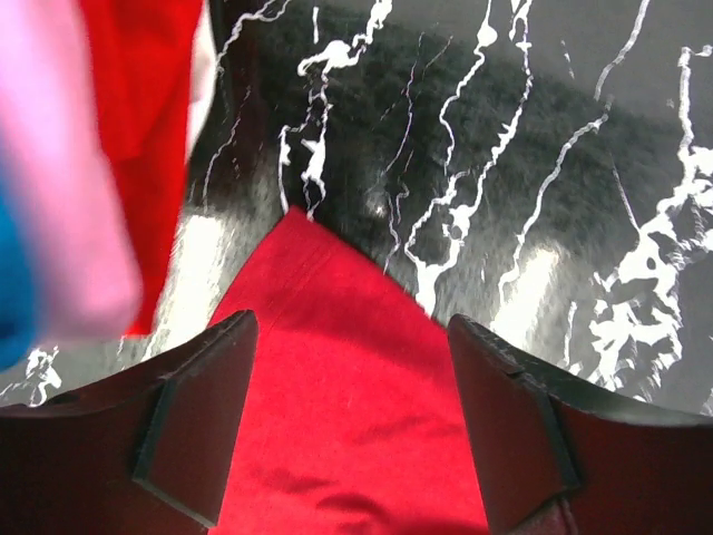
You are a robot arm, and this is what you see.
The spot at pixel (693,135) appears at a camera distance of 17.9 centimeters.
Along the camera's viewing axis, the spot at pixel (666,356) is 21.5 centimeters out.
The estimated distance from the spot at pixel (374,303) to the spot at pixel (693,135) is 15.1 centimeters.
